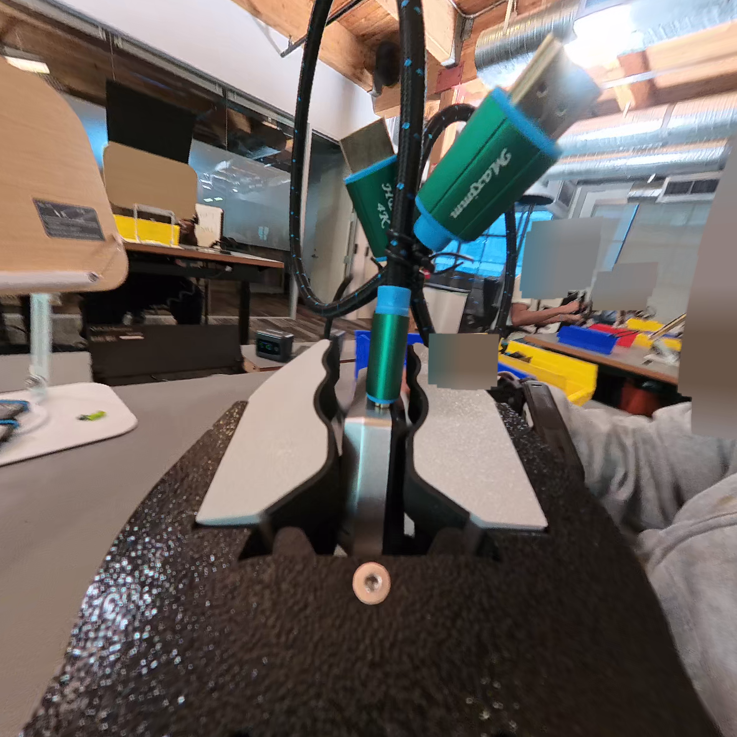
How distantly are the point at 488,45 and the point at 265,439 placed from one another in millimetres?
3686

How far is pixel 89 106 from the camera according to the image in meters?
2.719

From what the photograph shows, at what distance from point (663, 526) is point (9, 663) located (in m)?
0.533

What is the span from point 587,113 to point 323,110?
3605mm

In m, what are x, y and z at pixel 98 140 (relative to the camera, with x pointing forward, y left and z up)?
(2.775, 2.424, 2.048)

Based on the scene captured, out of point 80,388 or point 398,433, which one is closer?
point 398,433

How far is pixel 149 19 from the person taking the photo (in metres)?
2.653

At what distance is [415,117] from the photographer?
0.079 metres

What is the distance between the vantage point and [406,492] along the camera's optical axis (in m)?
0.076

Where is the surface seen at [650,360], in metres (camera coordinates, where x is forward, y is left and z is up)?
(1.788, -1.633, 0.046)

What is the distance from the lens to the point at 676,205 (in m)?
4.822

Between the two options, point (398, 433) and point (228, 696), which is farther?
point (398, 433)

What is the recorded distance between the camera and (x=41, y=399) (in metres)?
0.394

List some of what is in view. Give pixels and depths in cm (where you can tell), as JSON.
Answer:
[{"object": "braided black cable", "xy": [407, 159]}, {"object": "slim green plug", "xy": [386, 355], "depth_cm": 8.8}, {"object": "silver metal block", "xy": [365, 458], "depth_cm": 8.4}]

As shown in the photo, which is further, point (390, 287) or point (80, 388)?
point (80, 388)

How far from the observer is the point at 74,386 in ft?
1.444

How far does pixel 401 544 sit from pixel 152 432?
1.312 feet

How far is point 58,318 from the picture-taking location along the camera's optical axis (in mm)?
2811
